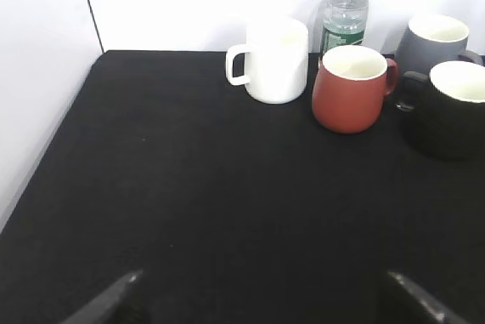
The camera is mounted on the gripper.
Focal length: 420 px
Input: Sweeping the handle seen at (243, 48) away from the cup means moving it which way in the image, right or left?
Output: left
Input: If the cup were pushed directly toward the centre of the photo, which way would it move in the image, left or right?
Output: left
